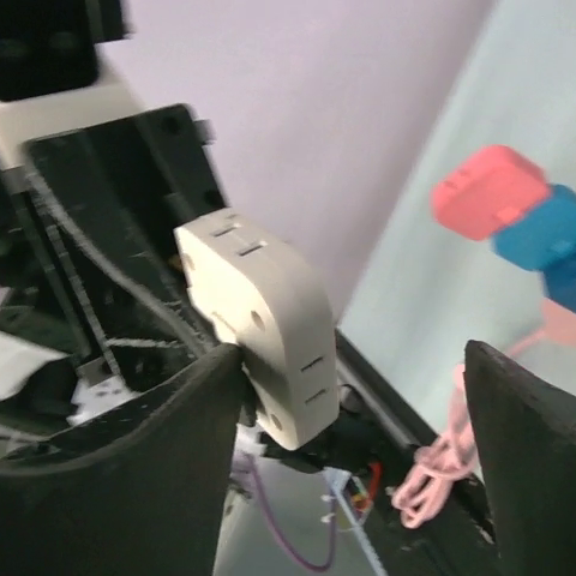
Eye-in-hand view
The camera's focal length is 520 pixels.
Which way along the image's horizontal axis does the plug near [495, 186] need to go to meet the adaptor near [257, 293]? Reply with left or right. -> Left
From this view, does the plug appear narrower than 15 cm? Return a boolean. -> True
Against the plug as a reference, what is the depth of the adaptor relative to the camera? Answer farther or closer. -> Closer
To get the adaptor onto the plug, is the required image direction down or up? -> Up
